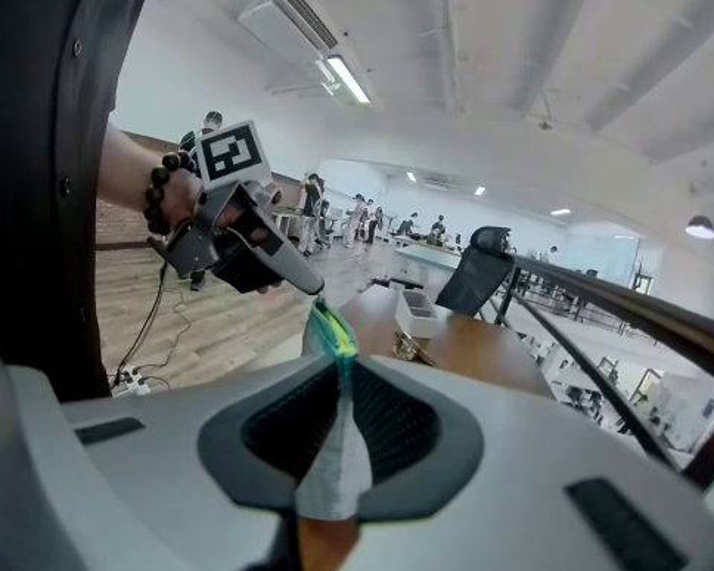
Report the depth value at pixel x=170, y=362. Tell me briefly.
Roughly 1.05 metres from the viewpoint.
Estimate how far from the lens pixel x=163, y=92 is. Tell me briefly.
1.40 metres.
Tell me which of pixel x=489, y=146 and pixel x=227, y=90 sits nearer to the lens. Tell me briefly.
pixel x=227, y=90
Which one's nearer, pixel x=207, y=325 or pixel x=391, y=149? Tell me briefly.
Closer: pixel x=207, y=325
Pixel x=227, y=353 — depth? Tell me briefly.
It's about 1.31 metres away.
